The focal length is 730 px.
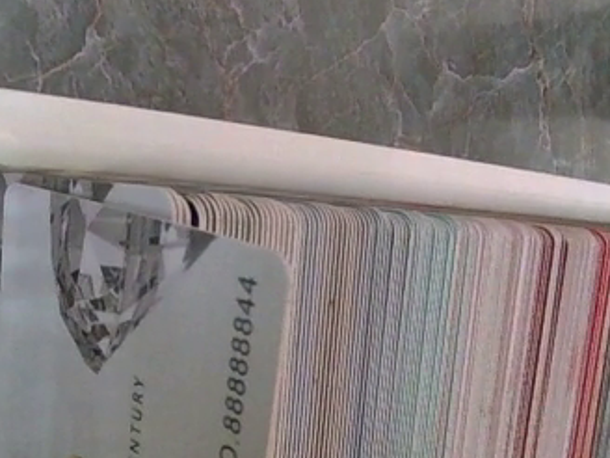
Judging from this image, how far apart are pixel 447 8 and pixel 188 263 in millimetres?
140

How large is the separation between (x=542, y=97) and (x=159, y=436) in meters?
0.180

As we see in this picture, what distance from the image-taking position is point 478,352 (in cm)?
12.7

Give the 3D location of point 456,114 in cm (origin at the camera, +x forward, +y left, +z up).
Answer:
(20.3, -4.0, 3.0)

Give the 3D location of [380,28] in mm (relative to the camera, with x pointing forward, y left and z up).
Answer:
(180, -17, 47)

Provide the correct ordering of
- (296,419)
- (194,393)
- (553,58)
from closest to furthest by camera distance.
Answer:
(194,393)
(296,419)
(553,58)

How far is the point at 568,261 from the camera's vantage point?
14.1 cm

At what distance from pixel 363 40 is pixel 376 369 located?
0.093 metres

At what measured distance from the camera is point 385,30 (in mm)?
181

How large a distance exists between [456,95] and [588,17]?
0.214ft

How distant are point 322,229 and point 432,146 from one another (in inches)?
4.13

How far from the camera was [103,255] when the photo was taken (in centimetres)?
8.6

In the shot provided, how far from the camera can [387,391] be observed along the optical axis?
0.369 feet

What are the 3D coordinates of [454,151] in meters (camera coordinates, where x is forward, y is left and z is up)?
(0.204, -0.040, 0.021)

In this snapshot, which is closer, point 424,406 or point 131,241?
point 131,241

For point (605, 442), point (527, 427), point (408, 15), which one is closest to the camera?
point (527, 427)

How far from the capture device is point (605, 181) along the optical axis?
0.258 metres

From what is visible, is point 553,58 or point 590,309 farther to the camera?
point 553,58

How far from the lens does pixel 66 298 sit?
91mm

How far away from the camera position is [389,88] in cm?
18.5

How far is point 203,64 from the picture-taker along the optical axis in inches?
5.86

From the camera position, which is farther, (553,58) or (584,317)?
(553,58)

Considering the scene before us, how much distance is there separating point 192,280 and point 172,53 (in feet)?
0.256
